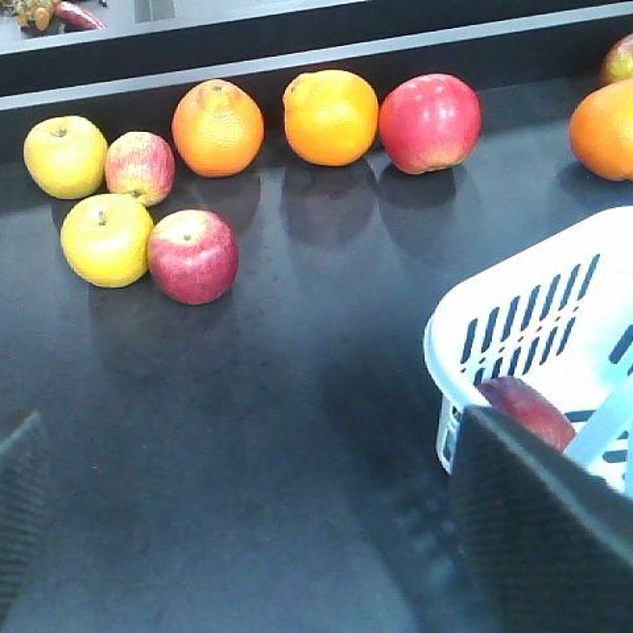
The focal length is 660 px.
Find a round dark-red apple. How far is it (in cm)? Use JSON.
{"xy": [430, 115], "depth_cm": 59.5}
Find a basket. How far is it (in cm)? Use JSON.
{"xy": [579, 315], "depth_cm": 46.3}
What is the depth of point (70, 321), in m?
0.573
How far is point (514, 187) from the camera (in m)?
0.639
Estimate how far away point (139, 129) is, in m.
0.715
